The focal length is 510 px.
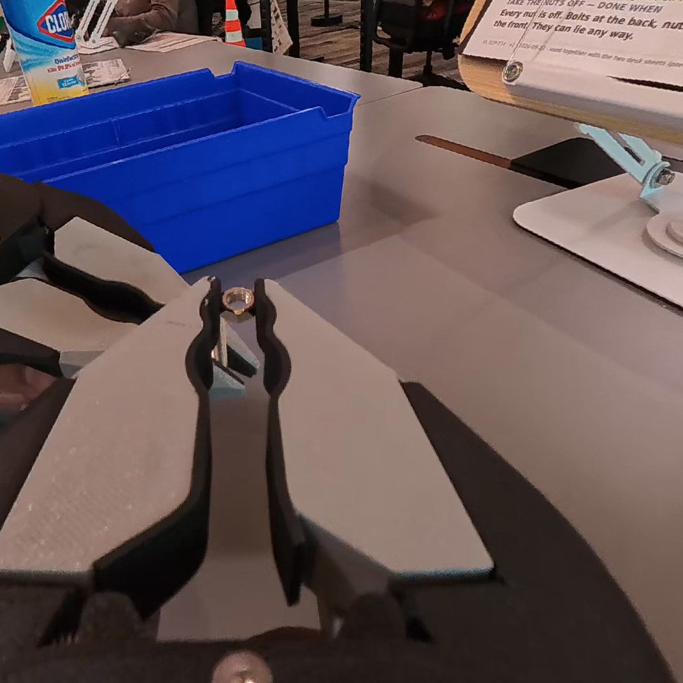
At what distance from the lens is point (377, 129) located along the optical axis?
0.643 meters

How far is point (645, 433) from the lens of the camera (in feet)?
0.910

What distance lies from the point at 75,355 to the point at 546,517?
0.145m

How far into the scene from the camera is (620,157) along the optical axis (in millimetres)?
415

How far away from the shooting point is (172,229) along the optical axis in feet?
1.170

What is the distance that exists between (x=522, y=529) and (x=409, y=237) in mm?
370

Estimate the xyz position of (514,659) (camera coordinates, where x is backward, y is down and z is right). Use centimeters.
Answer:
(-6.1, 3.4, 1.7)

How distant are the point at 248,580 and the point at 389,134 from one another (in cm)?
54.4

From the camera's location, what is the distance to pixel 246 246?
1.344 ft

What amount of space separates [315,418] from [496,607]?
0.037 metres

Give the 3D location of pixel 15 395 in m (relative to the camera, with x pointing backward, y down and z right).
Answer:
(-0.225, 0.027, -0.160)

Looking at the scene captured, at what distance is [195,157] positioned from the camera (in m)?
0.330

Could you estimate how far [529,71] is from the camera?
331mm

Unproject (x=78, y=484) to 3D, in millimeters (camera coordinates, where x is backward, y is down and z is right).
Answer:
(-69, 21, -39)

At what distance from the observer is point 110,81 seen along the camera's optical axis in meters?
0.948

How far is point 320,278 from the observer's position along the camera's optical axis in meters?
0.384
